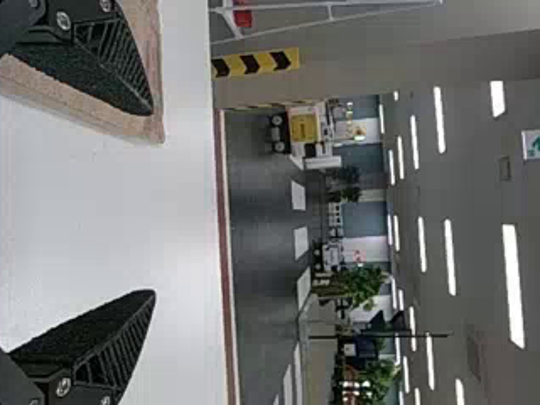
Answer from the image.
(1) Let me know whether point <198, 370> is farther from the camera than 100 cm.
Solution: no
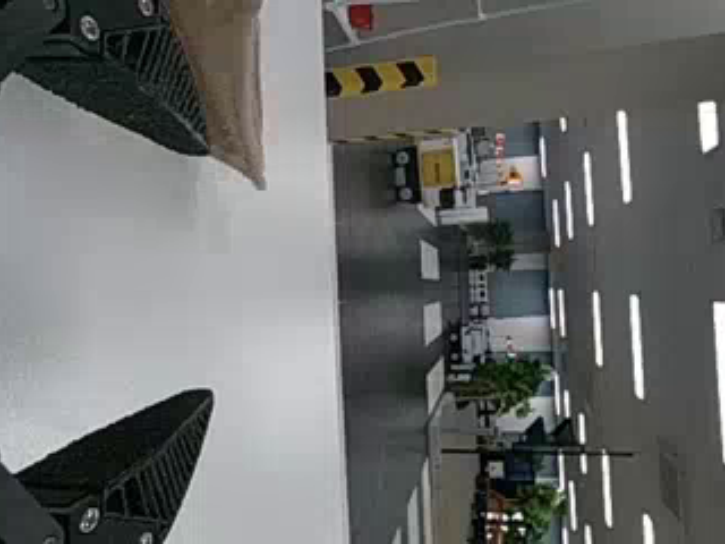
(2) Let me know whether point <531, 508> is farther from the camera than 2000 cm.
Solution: no
